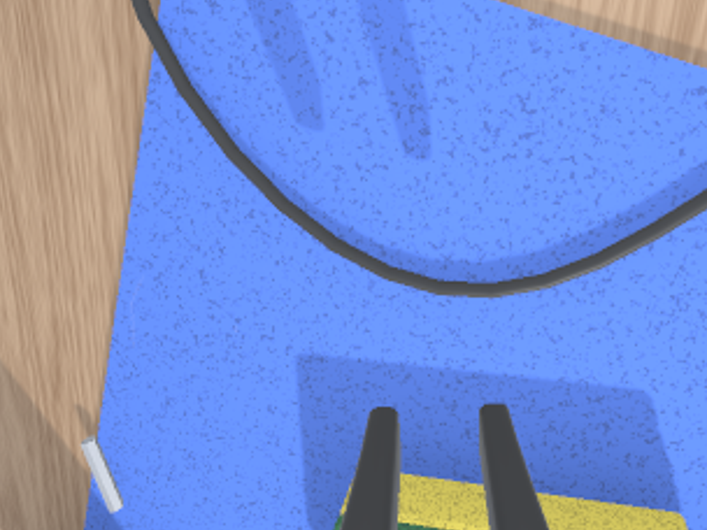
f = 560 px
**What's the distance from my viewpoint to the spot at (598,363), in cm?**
Approx. 15.7 centimetres

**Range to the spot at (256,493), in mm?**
Approx. 215 millimetres

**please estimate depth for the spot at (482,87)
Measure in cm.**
Approx. 13.6 centimetres

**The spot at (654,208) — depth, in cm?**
Approx. 13.5 centimetres

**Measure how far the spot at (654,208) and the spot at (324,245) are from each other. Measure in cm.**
Approx. 9.1 centimetres

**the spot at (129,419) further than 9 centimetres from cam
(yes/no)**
Yes

